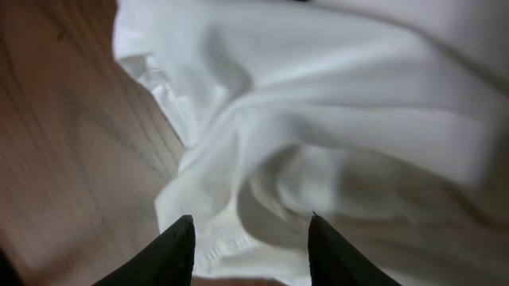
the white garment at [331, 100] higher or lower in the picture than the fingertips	higher
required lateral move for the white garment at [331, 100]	right
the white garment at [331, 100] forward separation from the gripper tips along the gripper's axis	3.0 inches
